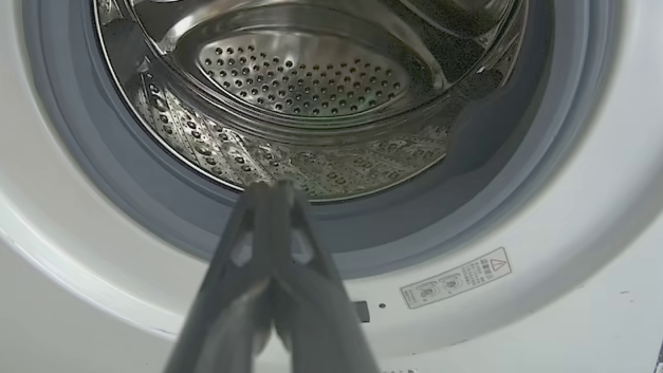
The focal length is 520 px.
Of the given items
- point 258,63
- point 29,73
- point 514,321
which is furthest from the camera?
point 258,63

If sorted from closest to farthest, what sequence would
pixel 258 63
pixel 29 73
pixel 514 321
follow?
pixel 29 73 < pixel 514 321 < pixel 258 63

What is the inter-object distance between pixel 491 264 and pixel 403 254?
6.5 cm

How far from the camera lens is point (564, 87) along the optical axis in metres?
0.31

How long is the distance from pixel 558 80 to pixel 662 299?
0.19 m

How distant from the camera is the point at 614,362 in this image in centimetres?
42.7

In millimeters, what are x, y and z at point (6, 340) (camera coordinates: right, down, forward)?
(-286, 137, 436)

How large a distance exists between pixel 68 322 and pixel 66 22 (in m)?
0.25

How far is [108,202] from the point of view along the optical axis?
373 millimetres

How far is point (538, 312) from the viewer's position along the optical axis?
0.40 m

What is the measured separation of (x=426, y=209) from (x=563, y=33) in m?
0.15

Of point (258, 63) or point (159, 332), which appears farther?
point (258, 63)

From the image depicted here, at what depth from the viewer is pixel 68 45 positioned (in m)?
0.31

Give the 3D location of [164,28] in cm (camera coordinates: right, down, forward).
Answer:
(-22.8, -21.6, 68.6)

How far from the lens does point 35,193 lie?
0.37 metres

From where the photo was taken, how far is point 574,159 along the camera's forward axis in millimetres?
344

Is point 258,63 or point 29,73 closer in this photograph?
point 29,73

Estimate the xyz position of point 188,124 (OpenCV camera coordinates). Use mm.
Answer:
(-194, -84, 689)

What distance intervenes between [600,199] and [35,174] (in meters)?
0.39

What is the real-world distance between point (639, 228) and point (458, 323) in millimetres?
144

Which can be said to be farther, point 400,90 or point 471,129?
point 400,90

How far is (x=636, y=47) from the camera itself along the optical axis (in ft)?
0.99

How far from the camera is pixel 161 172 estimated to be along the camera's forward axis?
399mm
